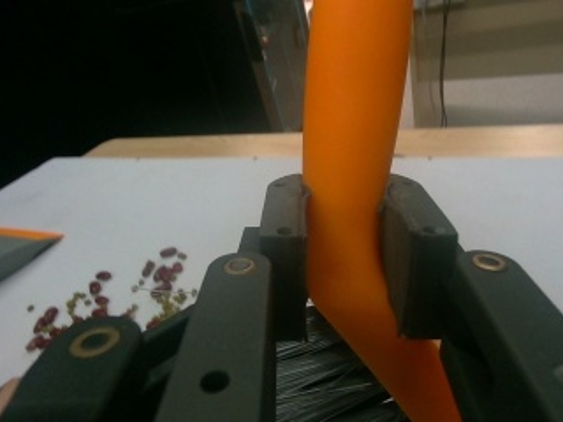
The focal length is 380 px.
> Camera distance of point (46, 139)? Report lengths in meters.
about 1.125m
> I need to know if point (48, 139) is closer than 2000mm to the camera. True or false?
true
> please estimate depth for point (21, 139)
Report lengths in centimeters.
about 107.9cm
